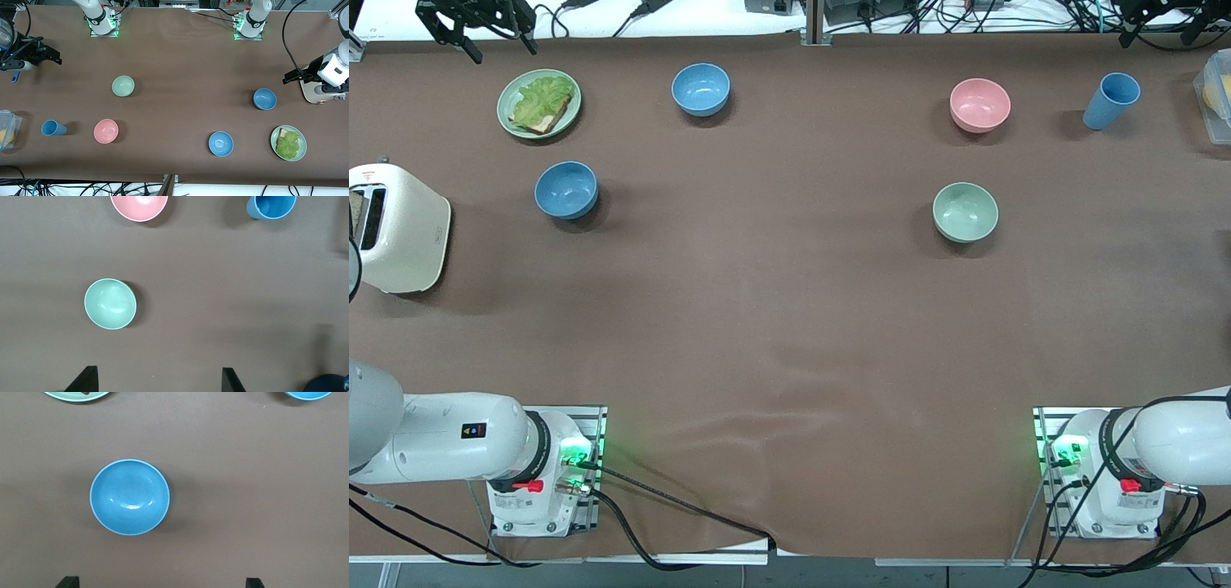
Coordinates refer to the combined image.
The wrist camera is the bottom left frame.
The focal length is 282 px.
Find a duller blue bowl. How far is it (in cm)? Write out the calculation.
Pixel: (130, 497)
Endpoints: (90, 497), (169, 497)
Span in pixels = 169 - 90 = 79 px
Physical span ≈ 13.4 cm
Depth = focal length × physical span / span in pixels = 282 × 13.4 / 79 = 47.8 cm
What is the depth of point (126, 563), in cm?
55.7
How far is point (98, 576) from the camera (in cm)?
55.7
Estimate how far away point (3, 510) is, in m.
0.518
